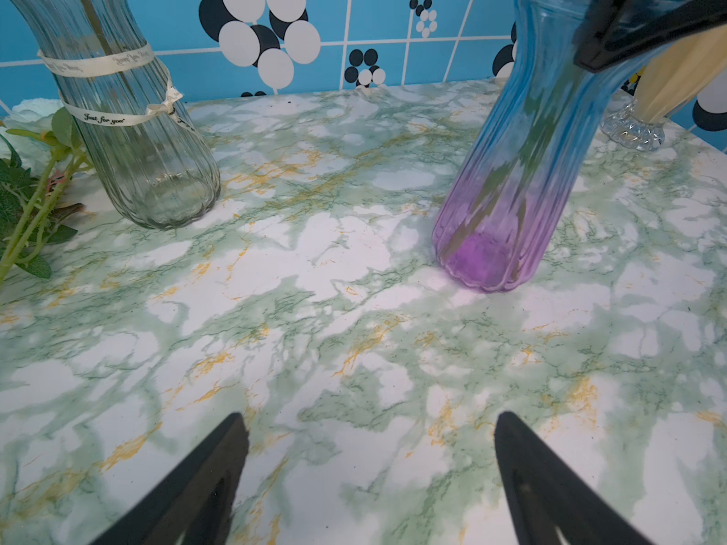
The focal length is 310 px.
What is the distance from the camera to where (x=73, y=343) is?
0.254m

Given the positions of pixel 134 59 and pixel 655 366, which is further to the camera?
pixel 655 366

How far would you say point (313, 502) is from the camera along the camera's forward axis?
0.208m

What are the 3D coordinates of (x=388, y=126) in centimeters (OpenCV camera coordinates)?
(4.1, -22.1, 47.8)

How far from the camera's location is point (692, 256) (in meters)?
0.360

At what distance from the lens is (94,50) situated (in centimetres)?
21.0

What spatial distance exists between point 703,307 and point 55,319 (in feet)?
2.043

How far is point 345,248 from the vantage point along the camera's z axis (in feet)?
1.084

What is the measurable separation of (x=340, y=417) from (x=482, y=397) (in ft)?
0.381

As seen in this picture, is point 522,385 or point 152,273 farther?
point 152,273

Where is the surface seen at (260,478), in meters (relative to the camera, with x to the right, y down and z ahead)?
(-0.069, 0.129, 0.213)

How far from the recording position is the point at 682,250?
0.364 m

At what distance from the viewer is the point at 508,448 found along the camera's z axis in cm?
8.3

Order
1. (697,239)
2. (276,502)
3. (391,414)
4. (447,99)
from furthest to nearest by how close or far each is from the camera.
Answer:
(447,99)
(697,239)
(391,414)
(276,502)

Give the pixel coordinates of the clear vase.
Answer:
[141,156]

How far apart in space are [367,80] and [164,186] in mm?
406

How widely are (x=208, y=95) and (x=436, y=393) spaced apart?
528 mm

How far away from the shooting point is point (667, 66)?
1.345 feet
